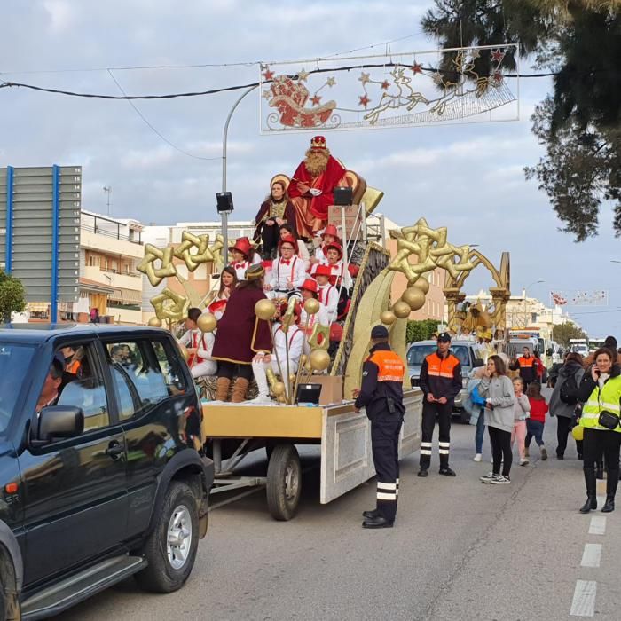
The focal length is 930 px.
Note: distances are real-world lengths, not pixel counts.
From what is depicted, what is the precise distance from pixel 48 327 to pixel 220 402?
147 inches

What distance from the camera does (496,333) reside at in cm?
2736

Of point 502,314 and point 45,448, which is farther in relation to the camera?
point 502,314

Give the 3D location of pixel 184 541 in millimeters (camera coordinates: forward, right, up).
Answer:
(6543, -888, -1623)

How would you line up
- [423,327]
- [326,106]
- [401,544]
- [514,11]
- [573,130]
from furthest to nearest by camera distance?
1. [423,327]
2. [573,130]
3. [326,106]
4. [514,11]
5. [401,544]

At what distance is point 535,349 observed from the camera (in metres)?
36.3

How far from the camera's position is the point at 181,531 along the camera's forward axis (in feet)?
21.4

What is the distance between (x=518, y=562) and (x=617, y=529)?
6.28 feet

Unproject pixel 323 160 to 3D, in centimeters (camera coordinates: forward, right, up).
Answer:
(1393, 19, 225)

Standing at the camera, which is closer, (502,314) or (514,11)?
(514,11)

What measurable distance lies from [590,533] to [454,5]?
37.0ft

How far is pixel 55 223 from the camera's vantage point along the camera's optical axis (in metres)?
13.2

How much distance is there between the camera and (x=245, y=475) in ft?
34.6

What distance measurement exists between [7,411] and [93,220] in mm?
61408

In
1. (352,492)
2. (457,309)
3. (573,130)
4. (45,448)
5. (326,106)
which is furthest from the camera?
(457,309)

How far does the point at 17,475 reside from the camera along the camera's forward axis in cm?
456

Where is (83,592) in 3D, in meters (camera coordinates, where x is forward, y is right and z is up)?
(5.04, -1.23, -1.52)

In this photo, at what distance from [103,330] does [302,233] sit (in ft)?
25.4

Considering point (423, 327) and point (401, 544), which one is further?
point (423, 327)

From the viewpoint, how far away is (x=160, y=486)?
6.07m

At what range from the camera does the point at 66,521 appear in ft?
16.3

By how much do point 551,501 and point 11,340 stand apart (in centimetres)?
706

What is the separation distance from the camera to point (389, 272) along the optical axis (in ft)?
39.2
